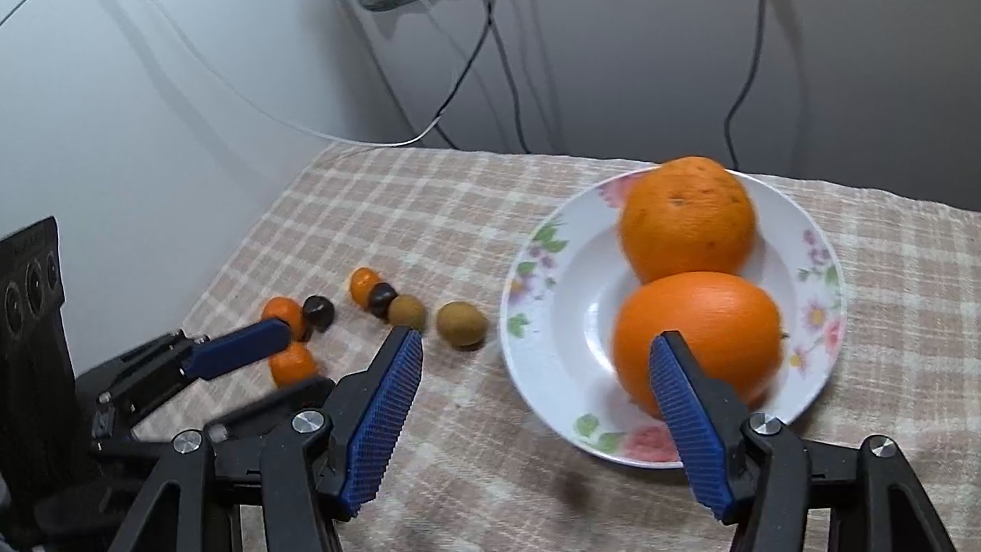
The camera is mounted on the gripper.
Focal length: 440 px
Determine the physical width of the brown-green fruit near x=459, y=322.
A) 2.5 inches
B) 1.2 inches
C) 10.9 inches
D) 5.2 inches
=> B
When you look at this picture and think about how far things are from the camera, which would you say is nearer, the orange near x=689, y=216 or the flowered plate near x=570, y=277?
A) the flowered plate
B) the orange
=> B
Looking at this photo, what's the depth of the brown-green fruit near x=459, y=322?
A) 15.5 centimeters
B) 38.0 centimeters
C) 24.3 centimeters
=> C
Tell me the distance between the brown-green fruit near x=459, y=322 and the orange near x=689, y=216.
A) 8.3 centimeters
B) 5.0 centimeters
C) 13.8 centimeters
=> C
